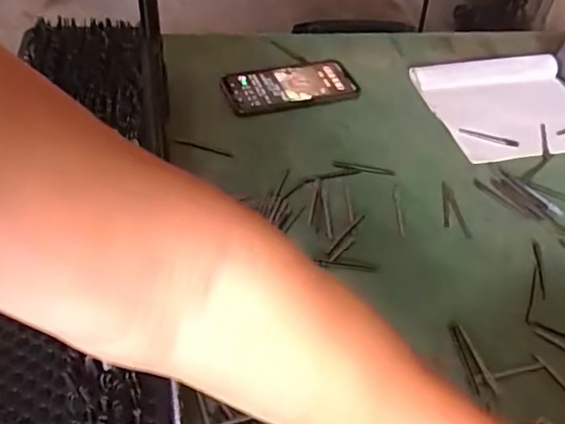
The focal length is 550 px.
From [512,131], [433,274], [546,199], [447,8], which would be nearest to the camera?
[433,274]

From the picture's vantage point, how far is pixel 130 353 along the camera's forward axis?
0.714ft

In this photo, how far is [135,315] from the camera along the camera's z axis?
20.5 centimetres

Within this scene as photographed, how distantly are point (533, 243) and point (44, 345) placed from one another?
1.430 ft

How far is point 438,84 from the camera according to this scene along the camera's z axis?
0.711 meters

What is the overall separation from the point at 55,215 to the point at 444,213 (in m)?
0.453

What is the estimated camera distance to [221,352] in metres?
0.225

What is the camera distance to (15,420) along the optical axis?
307 millimetres

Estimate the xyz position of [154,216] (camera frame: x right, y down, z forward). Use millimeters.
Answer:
(-47, 2, 200)

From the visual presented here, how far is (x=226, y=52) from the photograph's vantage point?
682 mm

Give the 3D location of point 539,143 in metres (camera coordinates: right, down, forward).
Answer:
(0.298, -0.079, 0.642)

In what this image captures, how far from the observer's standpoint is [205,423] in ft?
1.248

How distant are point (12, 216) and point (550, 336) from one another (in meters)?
0.439

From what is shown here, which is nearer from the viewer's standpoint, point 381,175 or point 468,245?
point 468,245

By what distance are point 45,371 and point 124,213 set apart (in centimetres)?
18.8

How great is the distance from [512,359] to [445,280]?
0.089 meters

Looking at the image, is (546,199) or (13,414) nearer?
(13,414)

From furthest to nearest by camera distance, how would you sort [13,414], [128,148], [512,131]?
[512,131] → [13,414] → [128,148]

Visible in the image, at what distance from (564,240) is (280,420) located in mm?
400

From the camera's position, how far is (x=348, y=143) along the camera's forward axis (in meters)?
0.626

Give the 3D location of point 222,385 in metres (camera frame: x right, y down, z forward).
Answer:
(-0.026, 0.075, 0.237)

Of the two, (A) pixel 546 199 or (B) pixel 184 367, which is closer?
(B) pixel 184 367

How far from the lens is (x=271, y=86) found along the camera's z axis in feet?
2.197
